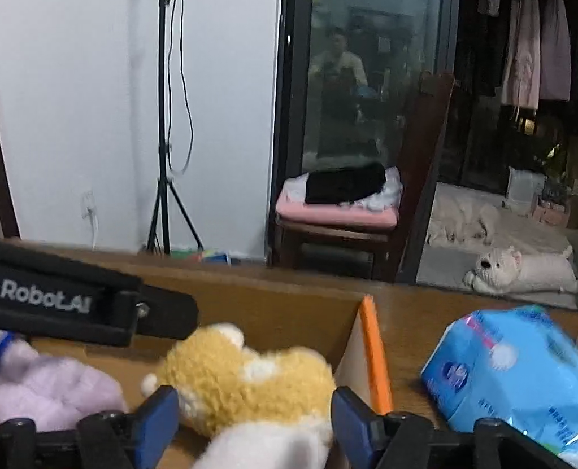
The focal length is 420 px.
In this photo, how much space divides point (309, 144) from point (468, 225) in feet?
4.648

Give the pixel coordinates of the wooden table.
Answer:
(453, 312)

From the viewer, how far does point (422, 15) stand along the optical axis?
146.4cm

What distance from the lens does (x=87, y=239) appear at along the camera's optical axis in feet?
4.628

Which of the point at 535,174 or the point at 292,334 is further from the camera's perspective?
the point at 535,174

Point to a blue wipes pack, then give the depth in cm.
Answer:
(526, 386), 19.7 cm

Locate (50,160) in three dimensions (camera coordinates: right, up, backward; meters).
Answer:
(-0.725, 0.253, -1.141)

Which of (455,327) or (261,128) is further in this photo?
(261,128)

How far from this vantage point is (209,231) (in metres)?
1.760

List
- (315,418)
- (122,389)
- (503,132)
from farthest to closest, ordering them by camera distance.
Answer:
(503,132), (122,389), (315,418)

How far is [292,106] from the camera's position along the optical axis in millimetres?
1613

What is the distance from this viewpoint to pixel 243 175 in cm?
168.4

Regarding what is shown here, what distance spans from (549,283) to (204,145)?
1.794 m

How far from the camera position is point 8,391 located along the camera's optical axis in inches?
6.86

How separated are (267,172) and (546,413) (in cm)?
156.1

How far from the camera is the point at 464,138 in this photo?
9.845 feet

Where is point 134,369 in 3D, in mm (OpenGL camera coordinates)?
(-104, -90, -260)

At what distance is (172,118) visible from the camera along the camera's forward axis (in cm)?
156.2

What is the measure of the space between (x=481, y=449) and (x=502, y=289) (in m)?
2.007
